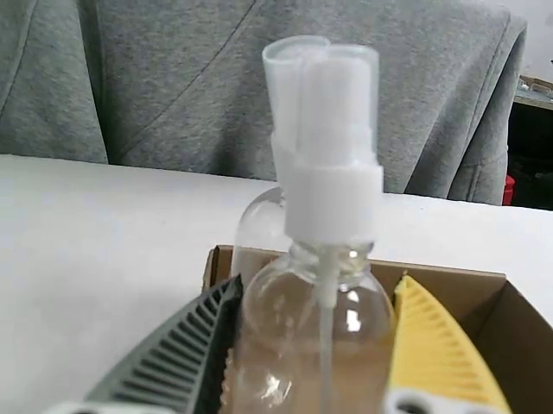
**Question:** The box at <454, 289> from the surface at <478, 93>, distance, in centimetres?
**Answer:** Around 23.6 centimetres, point to point.

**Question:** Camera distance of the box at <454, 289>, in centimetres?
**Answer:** 20.3 centimetres, roughly.

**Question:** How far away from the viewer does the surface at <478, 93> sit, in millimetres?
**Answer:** It's roughly 362 millimetres from the lens.

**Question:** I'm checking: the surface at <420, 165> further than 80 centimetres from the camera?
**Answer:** no

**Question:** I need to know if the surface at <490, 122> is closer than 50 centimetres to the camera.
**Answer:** yes

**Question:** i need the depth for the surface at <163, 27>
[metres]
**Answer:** About 0.295 metres.

